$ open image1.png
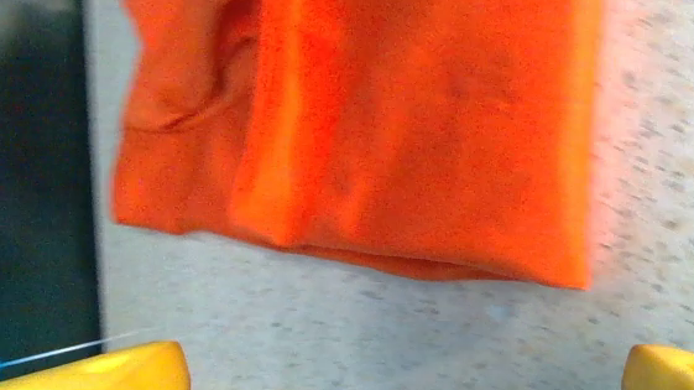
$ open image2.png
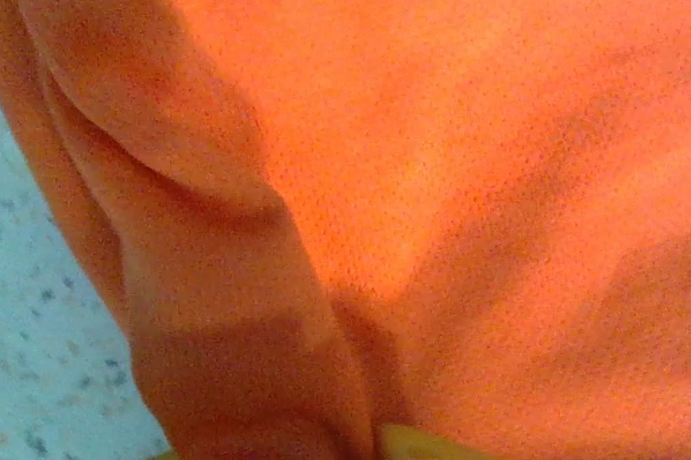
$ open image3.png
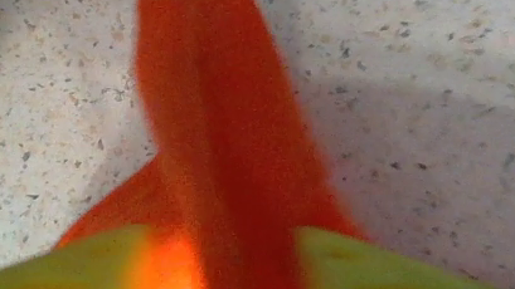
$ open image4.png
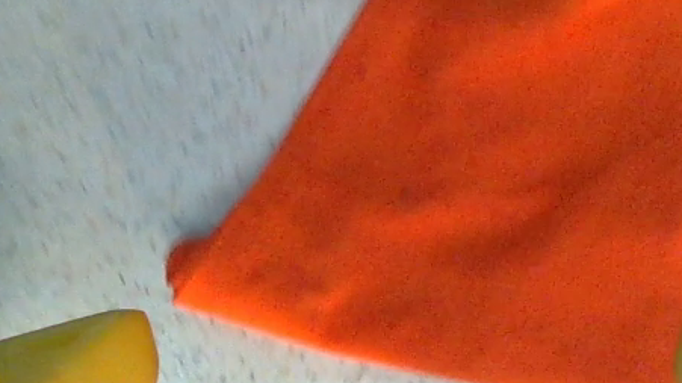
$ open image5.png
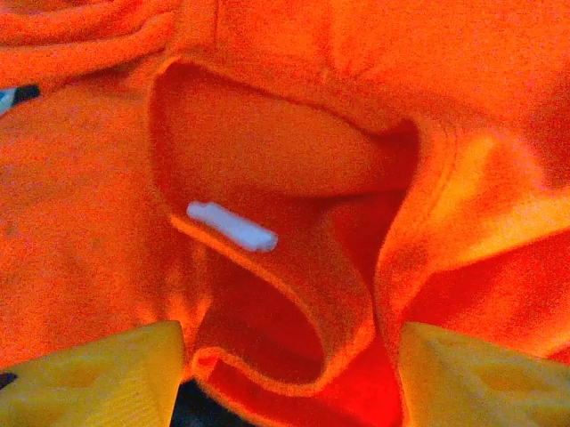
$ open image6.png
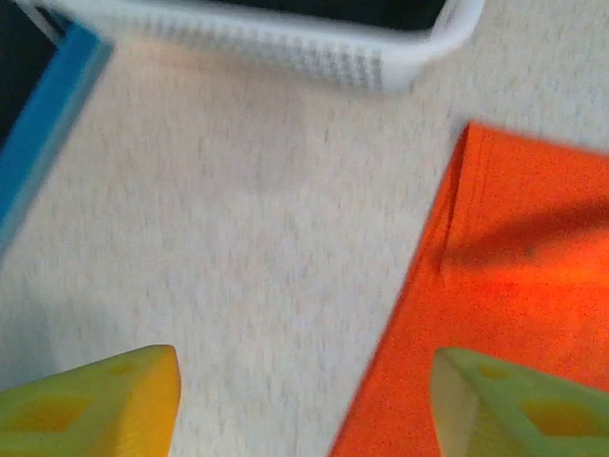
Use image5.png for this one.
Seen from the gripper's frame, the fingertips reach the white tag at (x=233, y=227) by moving 1.6 cm to the left, 2.6 cm up and 1.6 cm forward.
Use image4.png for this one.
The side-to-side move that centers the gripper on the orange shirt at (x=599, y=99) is 7.2 cm to the right.
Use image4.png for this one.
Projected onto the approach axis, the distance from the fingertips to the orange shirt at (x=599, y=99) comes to 14.3 cm.
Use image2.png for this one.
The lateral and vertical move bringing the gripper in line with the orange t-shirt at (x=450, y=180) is 2.5 cm to the right and 4.0 cm up.
